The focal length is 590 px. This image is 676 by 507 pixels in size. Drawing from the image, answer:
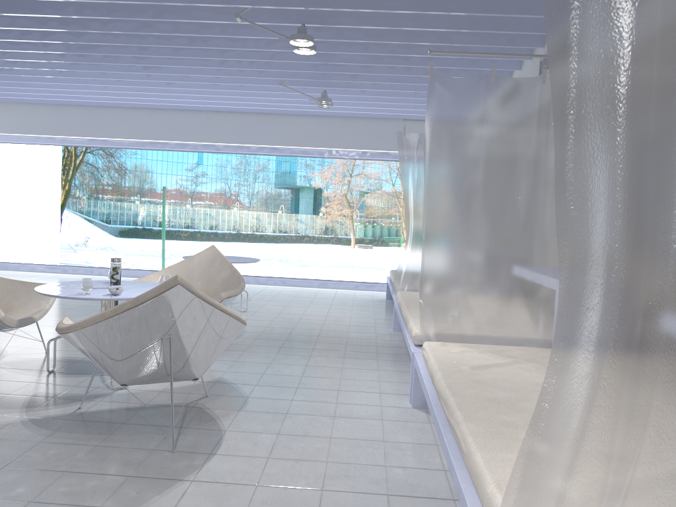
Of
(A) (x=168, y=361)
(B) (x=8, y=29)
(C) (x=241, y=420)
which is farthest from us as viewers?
(B) (x=8, y=29)

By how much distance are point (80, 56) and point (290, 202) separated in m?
4.73

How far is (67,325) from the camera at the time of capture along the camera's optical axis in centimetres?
264

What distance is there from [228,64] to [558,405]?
535cm

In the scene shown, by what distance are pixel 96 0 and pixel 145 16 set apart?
412mm

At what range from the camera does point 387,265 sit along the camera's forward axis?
10079 mm

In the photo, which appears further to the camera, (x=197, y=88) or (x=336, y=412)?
(x=197, y=88)

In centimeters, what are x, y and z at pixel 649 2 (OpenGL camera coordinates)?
(53, 43, -99)

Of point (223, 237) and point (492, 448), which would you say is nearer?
point (492, 448)

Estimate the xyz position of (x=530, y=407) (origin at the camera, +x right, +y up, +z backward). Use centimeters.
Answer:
(68, -55, -208)

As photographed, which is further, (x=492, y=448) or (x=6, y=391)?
(x=6, y=391)

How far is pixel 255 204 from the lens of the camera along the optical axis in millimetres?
10131

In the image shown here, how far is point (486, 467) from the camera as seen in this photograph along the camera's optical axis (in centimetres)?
156

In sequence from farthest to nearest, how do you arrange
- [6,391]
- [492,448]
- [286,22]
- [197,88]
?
[197,88]
[286,22]
[6,391]
[492,448]

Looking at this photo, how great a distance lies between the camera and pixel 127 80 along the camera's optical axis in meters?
6.57

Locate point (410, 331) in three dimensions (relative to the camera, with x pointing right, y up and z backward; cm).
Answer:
(45, -48, -364)

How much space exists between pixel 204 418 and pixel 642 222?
95.1 inches

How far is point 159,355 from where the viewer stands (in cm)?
266

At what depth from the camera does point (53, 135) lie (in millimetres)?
8426

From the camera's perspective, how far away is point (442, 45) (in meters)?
4.99

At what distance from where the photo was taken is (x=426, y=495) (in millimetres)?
2231

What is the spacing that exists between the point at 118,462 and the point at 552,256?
241 cm

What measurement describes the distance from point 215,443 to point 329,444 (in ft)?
1.69
